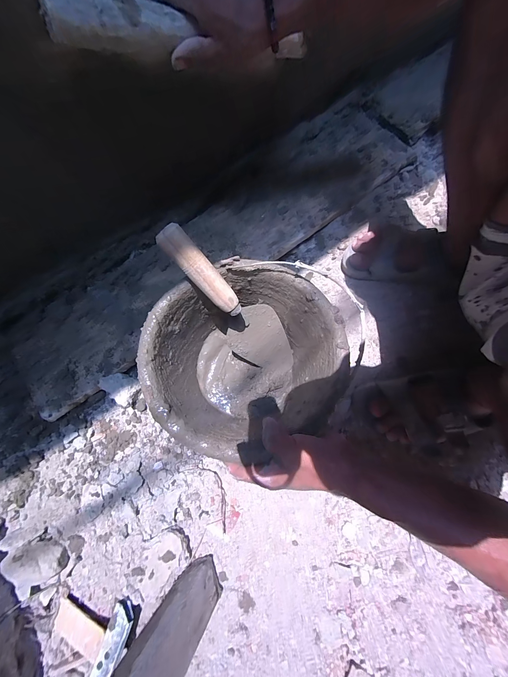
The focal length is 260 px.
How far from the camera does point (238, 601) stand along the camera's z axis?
388 mm

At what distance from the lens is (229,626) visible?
1.251 ft

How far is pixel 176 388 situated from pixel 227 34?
415 millimetres

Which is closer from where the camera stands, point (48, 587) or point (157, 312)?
point (157, 312)

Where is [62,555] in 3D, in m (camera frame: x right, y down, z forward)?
(-0.304, 0.344, 0.409)

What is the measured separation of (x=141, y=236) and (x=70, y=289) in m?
0.176

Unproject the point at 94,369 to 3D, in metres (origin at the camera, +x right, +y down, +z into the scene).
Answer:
(-0.284, 0.055, 0.459)

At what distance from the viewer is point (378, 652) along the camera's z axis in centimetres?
39.5

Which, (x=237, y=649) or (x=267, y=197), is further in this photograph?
(x=267, y=197)

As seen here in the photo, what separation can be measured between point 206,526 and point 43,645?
288 mm

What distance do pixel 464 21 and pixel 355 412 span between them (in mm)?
443

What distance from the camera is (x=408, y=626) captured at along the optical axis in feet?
1.297

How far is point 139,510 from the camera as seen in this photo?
423 millimetres

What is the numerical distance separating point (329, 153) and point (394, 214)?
0.631ft

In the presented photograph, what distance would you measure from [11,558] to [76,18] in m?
0.672

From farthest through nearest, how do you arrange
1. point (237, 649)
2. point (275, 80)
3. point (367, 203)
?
point (367, 203), point (275, 80), point (237, 649)

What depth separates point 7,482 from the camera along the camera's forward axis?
436 millimetres

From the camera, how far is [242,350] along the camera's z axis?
41.8 cm

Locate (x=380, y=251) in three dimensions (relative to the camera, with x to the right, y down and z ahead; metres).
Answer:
(0.235, -0.162, 0.479)

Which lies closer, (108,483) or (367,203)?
(108,483)

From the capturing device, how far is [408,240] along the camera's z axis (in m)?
0.464

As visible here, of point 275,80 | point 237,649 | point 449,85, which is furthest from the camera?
point 275,80

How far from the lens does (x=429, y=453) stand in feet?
1.330
